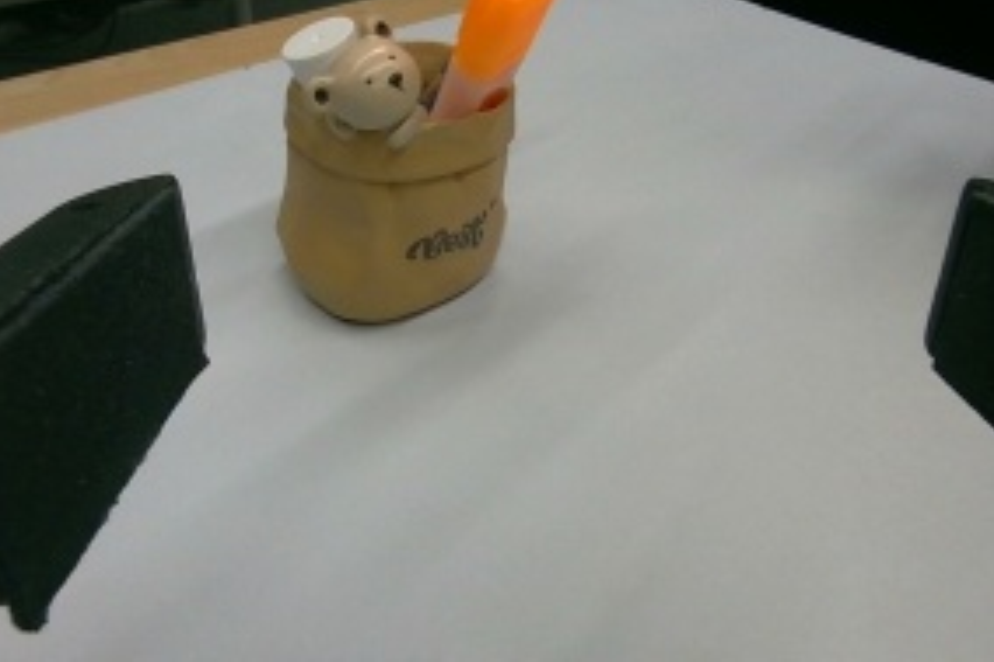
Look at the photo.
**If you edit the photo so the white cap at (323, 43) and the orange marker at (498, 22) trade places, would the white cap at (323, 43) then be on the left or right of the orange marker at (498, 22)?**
right

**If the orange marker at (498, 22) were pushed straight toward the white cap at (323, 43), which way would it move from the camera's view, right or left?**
left

